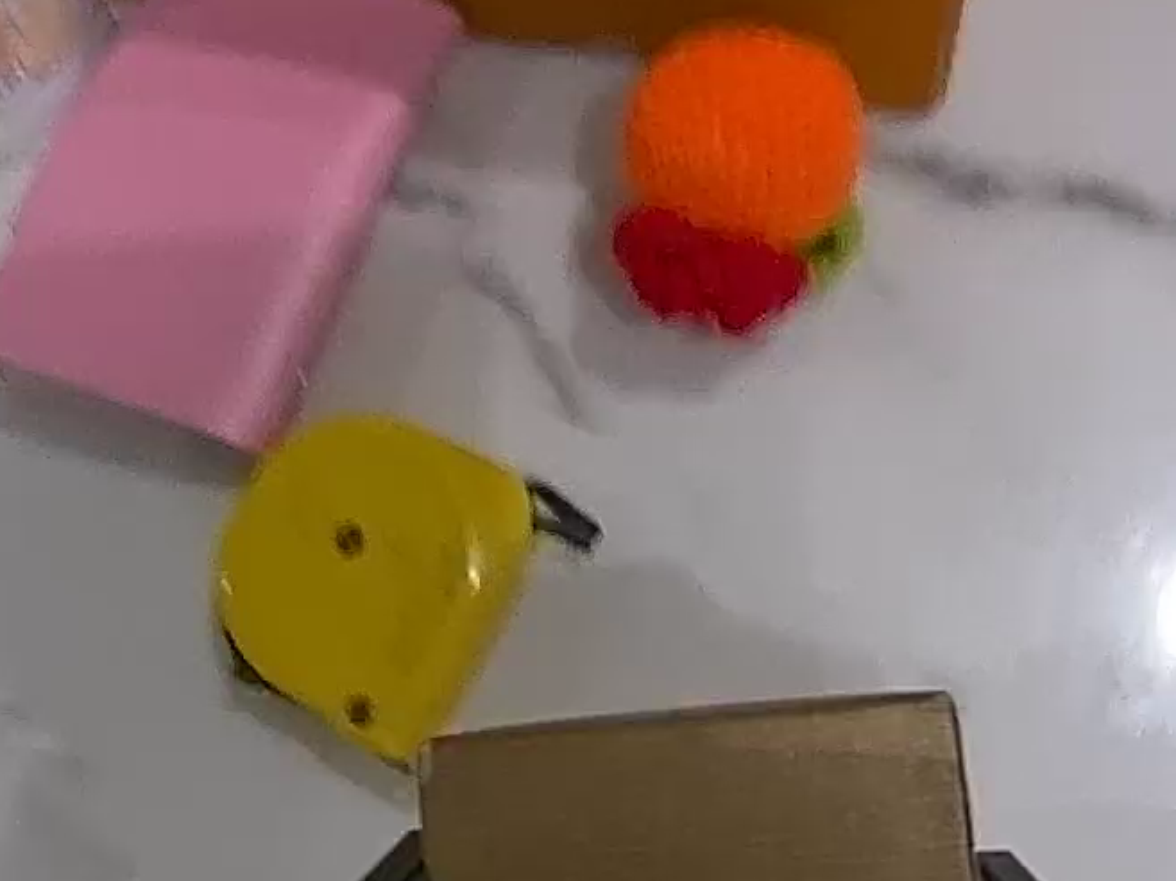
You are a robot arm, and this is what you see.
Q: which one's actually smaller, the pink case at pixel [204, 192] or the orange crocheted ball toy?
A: the orange crocheted ball toy
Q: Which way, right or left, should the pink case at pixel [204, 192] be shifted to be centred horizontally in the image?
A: right
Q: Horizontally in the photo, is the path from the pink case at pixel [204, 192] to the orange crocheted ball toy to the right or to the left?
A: right
